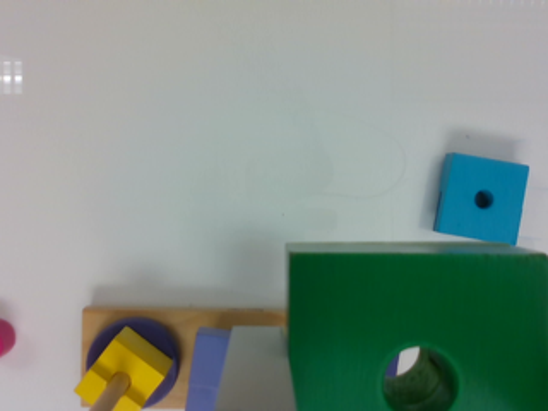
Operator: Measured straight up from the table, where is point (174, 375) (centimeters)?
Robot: 3.5
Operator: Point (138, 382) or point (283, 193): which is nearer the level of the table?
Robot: point (283, 193)
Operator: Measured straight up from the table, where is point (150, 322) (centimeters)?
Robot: 3.1
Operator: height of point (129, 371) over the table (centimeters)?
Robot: 6.6
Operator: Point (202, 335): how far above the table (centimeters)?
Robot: 8.9
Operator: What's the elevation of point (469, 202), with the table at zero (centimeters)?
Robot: 2.5
